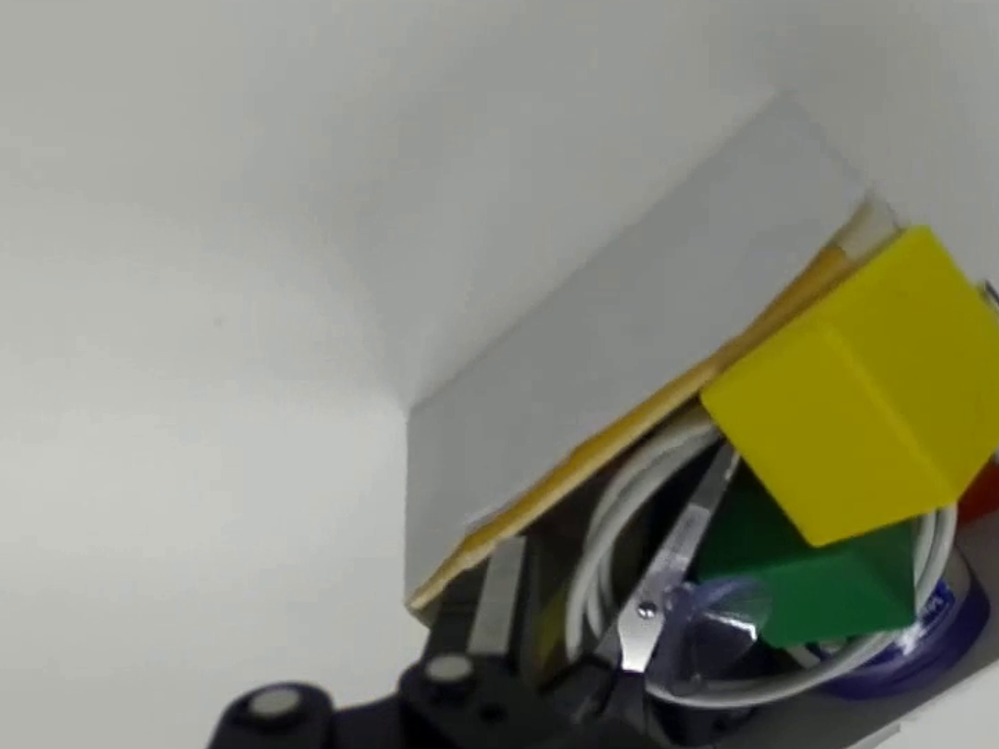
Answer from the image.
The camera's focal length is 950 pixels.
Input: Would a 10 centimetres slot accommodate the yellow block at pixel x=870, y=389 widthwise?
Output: Yes.
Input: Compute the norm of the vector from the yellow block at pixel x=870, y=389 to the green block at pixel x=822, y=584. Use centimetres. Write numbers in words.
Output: Nine centimetres.
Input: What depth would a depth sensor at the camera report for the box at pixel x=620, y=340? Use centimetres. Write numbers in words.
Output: Twenty-eight centimetres.
